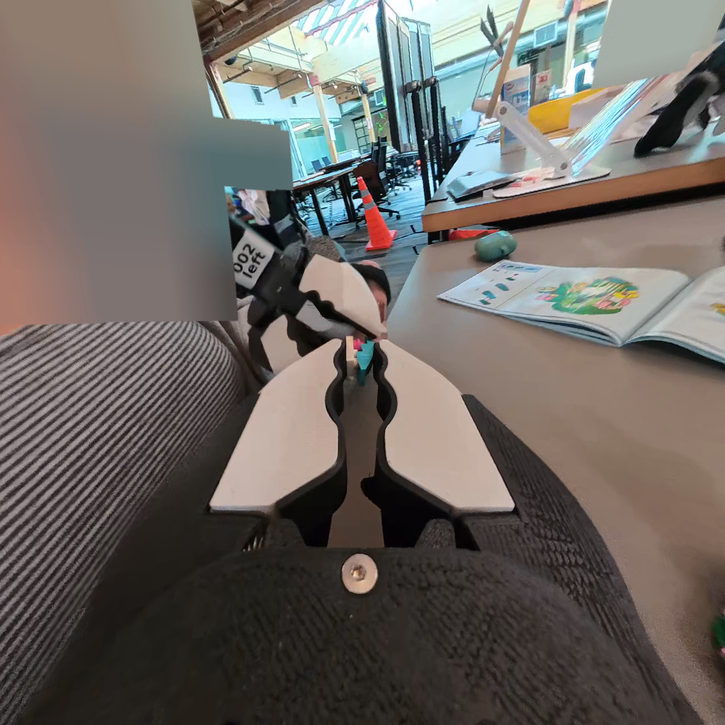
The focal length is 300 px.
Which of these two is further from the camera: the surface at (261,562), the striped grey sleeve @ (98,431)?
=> The striped grey sleeve @ (98,431), by depth.
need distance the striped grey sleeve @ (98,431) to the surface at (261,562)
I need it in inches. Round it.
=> About 6 inches apart.
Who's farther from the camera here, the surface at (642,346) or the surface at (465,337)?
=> The surface at (465,337) sits farther back.
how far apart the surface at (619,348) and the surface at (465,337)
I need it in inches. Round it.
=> My estimate is 5 inches.
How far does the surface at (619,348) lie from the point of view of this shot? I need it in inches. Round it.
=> Around 9 inches.
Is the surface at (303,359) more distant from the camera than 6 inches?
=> no
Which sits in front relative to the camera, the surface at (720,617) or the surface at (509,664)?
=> The surface at (509,664), by the look of it.
